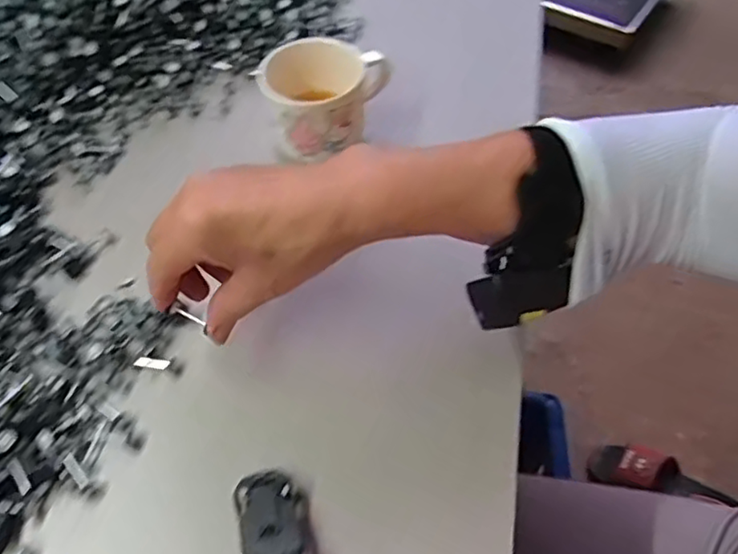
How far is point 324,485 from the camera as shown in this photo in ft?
1.142

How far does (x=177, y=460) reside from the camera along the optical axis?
0.348 meters

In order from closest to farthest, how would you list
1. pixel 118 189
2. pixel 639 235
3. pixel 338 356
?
pixel 639 235 < pixel 338 356 < pixel 118 189

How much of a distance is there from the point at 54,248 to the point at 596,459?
0.911 meters

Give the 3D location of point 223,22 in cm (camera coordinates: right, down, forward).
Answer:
(-12.7, -22.1, 54.6)

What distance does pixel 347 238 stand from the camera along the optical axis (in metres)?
0.309

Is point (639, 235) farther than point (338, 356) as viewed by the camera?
No

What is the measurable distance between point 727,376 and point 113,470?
3.670ft

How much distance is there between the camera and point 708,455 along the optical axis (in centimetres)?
108.1

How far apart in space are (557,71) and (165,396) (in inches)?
62.06

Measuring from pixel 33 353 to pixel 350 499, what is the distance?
0.693 feet

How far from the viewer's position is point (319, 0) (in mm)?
583

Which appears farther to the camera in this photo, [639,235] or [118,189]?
[118,189]

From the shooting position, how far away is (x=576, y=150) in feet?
1.070

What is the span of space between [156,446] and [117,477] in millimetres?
26

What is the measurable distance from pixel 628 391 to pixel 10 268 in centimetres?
108.6

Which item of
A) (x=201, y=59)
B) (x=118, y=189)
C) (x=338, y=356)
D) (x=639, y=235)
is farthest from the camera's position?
(x=201, y=59)

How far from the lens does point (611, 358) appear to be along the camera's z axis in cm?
119.1

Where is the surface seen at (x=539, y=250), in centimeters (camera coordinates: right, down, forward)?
(9.1, -1.4, 34.5)

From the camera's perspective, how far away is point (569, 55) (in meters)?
1.679

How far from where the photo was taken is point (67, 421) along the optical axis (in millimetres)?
349

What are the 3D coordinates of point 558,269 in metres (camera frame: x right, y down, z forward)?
(0.103, -0.004, 0.350)

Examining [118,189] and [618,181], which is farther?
[118,189]
